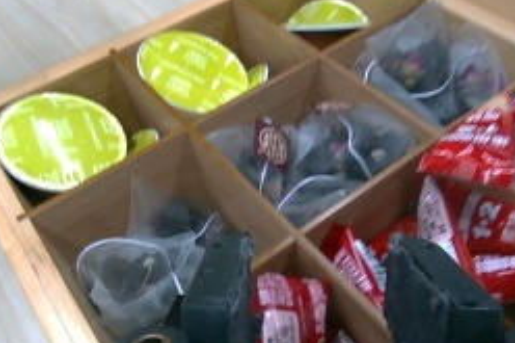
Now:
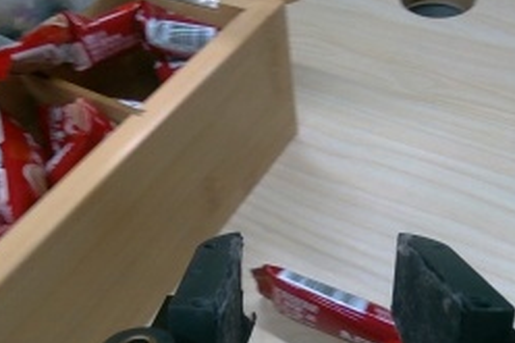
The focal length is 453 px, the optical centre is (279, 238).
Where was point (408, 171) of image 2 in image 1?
out of view
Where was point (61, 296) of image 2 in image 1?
out of view
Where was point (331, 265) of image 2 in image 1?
out of view
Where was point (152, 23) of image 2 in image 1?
out of view
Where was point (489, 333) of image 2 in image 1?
on the gripper
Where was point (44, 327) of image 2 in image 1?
out of view
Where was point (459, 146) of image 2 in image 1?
out of view
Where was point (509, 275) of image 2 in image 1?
out of view
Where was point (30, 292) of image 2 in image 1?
out of view
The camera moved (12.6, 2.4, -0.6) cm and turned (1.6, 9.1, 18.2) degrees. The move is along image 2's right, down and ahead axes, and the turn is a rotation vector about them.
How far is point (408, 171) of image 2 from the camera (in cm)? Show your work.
Match in image 1: out of view, so can't triangulate
Depth by eye ≈ 22.4 cm
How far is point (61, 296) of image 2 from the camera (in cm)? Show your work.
Match in image 1: out of view, so can't triangulate
Depth by eye ≈ 14.4 cm
